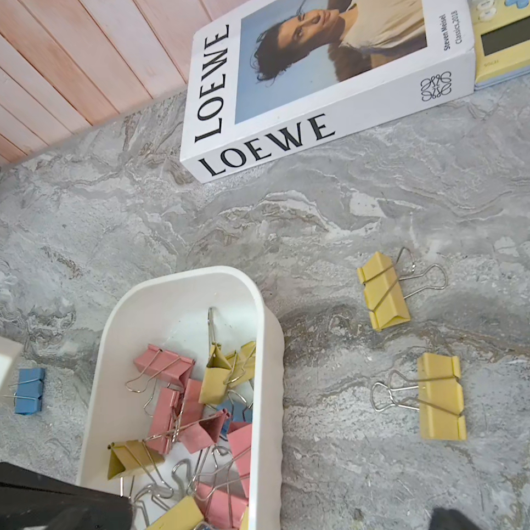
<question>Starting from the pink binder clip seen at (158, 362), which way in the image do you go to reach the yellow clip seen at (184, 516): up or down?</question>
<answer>down</answer>
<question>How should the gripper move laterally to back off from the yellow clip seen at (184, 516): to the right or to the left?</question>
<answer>right</answer>
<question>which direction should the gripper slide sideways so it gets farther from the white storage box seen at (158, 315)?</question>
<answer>right</answer>
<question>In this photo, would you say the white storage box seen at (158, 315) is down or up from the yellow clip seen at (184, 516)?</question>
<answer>up</answer>
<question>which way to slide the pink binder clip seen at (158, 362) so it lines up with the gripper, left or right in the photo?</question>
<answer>right</answer>
